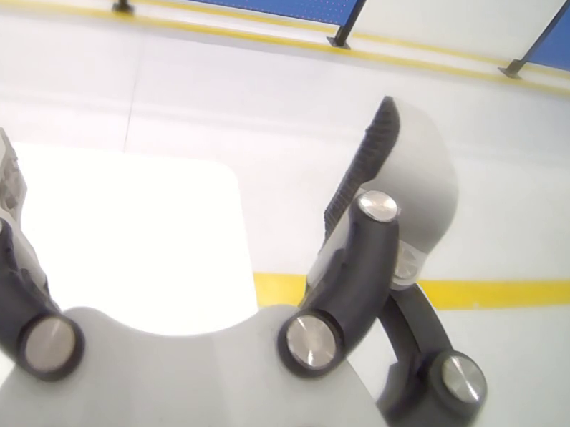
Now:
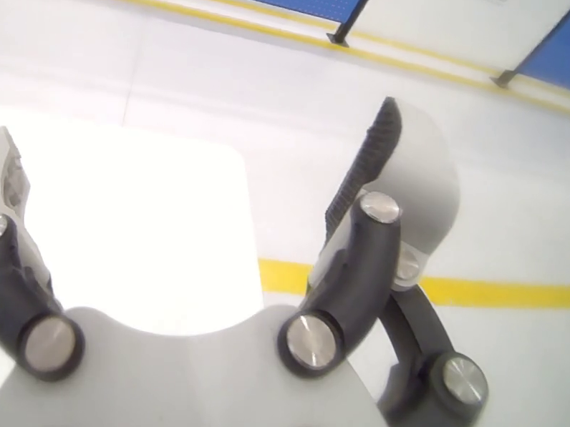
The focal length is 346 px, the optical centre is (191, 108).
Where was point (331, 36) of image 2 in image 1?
[332, 40]
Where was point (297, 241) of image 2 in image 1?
[311, 253]
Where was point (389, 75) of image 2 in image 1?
[393, 74]
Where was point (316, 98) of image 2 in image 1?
[320, 104]
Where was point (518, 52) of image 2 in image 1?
[525, 41]
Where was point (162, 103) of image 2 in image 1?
[164, 120]
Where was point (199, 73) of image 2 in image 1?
[200, 87]
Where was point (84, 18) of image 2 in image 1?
[83, 41]
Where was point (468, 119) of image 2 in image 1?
[479, 113]
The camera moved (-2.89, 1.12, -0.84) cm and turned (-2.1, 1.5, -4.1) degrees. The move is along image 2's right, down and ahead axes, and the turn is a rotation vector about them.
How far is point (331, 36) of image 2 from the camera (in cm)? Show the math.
Match in image 1: (332, 40)
Lens distortion: small
With the camera's turn undone = (332, 40) rotated by (2.1, -1.5, 4.1) degrees = (327, 37)
Disparity in x = 327 - 331 = -4 px, too small to triangulate
Estimated depth ~ 230.1 cm
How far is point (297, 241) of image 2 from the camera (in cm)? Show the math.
Match in image 1: (311, 253)
Lens distortion: small
With the camera's turn undone = (311, 253) rotated by (2.1, -1.5, 4.1) degrees = (289, 245)
Disparity in x = 289 - 297 = -8 px, too small to triangulate
Estimated depth ~ 115.8 cm
